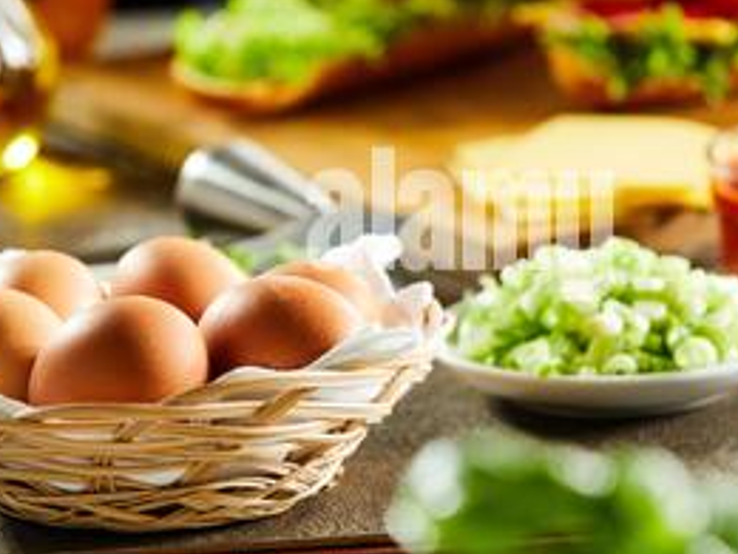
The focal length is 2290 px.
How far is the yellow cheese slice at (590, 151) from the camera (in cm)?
279.3
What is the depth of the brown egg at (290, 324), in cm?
176.7
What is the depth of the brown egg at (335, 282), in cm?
187.1
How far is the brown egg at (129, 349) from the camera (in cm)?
170.8
